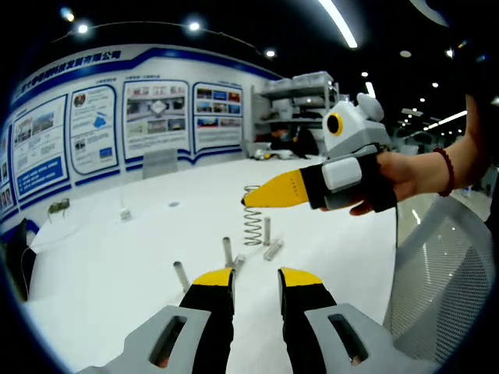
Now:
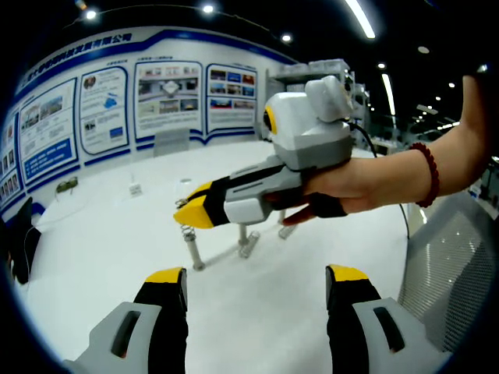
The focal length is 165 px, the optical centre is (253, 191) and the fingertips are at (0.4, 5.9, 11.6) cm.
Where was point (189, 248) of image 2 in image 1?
[177, 274]
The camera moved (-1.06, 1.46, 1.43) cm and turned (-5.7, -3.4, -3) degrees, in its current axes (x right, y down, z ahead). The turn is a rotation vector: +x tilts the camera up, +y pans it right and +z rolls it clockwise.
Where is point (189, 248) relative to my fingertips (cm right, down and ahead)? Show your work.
In image 1: (177, 274)
Lens distortion: too large to triangulate
Estimated depth ~ 18.3 cm
Right of the camera ~ -7.9 cm
Down from the camera ~ 7.0 cm
Offset = (right, down, depth) - fingertips = (-7.9, 7.0, 18.3) - (0.4, 5.9, 11.6) = (-8.3, 1.1, 6.7) cm
Between the fingers? no
